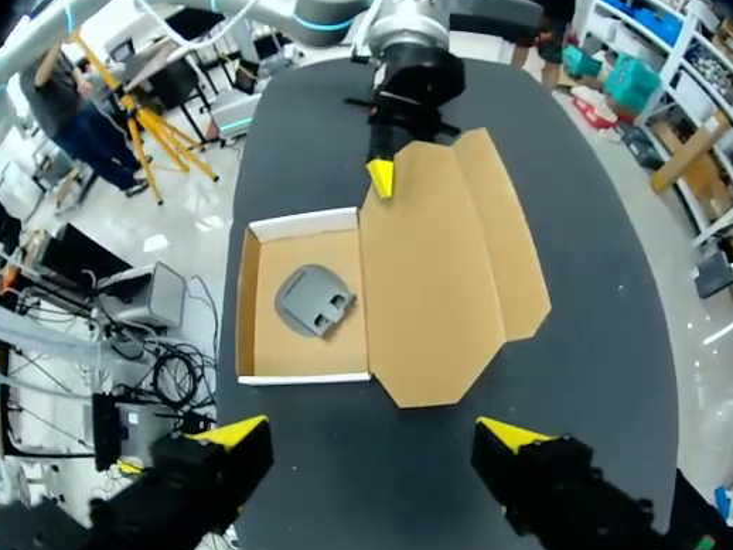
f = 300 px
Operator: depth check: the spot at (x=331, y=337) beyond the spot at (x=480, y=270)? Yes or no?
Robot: yes
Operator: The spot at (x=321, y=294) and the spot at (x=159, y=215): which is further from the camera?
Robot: Measured from the camera, the farther of the spot at (x=321, y=294) and the spot at (x=159, y=215) is the spot at (x=159, y=215).
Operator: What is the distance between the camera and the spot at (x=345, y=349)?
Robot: The camera sees the spot at (x=345, y=349) at a depth of 33.2cm.
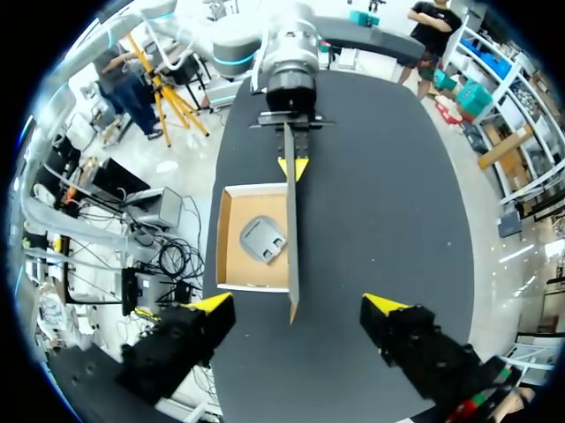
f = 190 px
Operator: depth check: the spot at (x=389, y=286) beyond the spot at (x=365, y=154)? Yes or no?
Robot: no
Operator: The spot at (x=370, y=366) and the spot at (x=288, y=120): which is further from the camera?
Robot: Measured from the camera, the farther of the spot at (x=370, y=366) and the spot at (x=288, y=120) is the spot at (x=370, y=366).
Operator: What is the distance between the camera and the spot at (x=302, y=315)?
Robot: The camera sees the spot at (x=302, y=315) at a depth of 33.1cm.
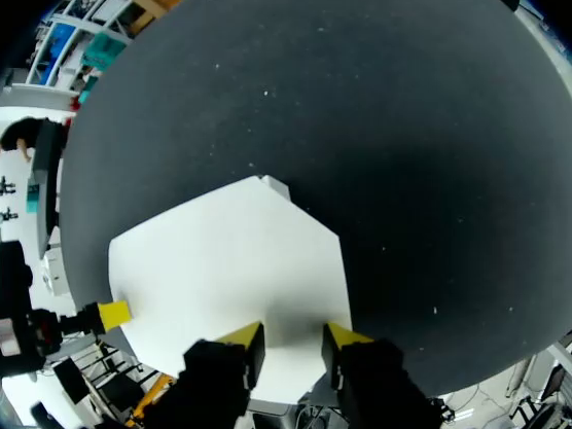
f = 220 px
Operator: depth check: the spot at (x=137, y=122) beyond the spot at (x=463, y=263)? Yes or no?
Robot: yes
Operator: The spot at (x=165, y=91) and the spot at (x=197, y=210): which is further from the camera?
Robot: Measured from the camera, the farther of the spot at (x=165, y=91) and the spot at (x=197, y=210) is the spot at (x=165, y=91).
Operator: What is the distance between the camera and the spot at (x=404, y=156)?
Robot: The camera sees the spot at (x=404, y=156) at a depth of 13.2cm.
